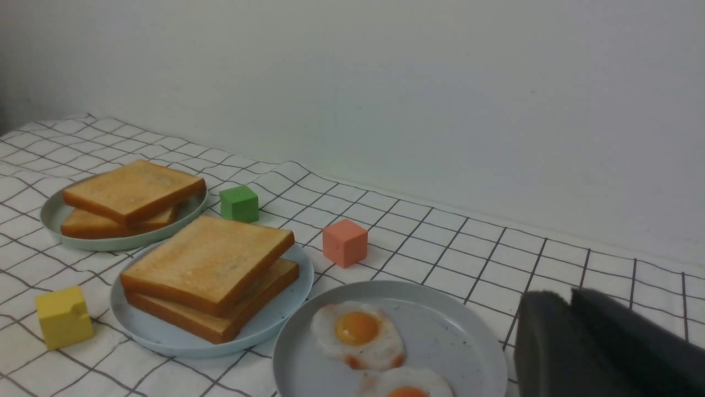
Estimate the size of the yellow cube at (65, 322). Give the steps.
Actual span ≈ 4.7 cm
Edge pixels: (57, 291), (71, 344)
Span in pixels = sqrt((71 - 57)^2 + (344 - 291)^2) = 55 px
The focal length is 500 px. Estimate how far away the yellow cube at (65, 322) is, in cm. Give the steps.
Distance from the camera = focal length * actual span / span in pixels = 500 * 4.7 / 55 = 42.7 cm
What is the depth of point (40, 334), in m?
0.435
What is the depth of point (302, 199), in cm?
66.6
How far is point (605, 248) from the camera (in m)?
0.581
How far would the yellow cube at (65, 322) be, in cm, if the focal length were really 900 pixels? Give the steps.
Distance from the camera = focal length * actual span / span in pixels = 900 * 4.7 / 55 = 76.9 cm
